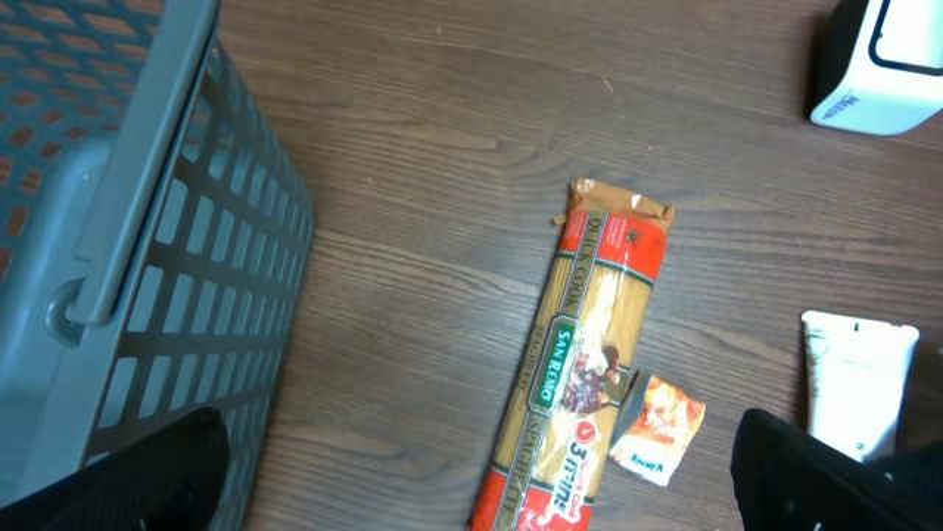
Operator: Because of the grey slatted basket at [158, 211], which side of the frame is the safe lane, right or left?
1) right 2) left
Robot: 1)
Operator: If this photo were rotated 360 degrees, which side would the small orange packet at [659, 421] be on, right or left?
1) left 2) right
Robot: 2)
